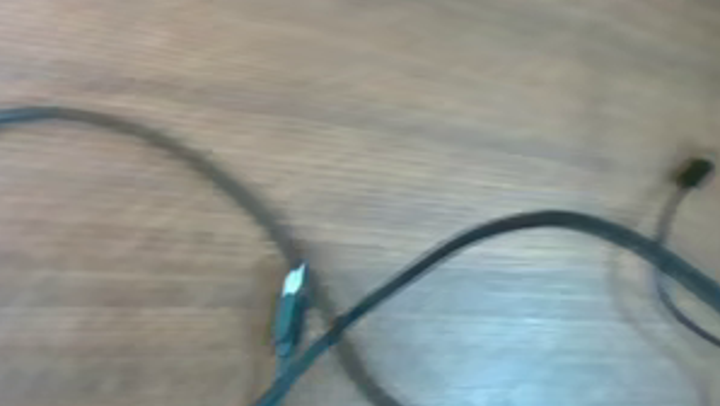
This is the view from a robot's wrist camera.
The camera sees point (525,252) at a depth of 33.4 cm.
Seen from the camera, point (576,13) lies at a depth of 36.0 cm.
The camera depth at point (158,1) is 28.2 cm.
Measured from the camera, the closer of point (583,27) and point (414,276) is point (414,276).
When point (288,30) and point (595,366) are compared by camera distance, the farther is point (595,366).
Taking depth into account, point (525,252) and point (158,1) are 16.9 cm apart.
